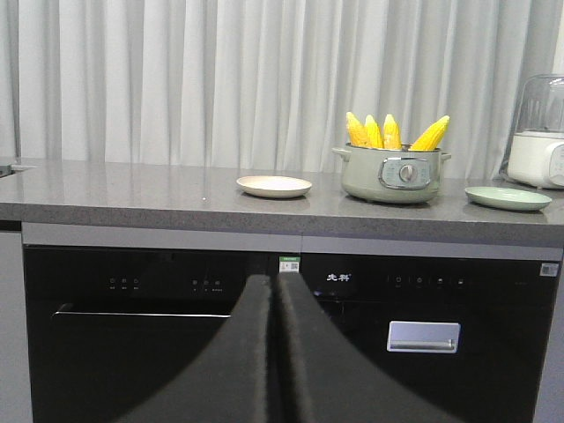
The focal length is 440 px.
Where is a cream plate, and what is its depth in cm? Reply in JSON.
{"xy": [263, 189], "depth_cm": 103.3}
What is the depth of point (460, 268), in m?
0.971
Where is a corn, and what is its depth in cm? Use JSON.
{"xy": [432, 137], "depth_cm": 108.6}
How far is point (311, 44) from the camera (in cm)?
146.1
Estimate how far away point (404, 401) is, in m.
0.062
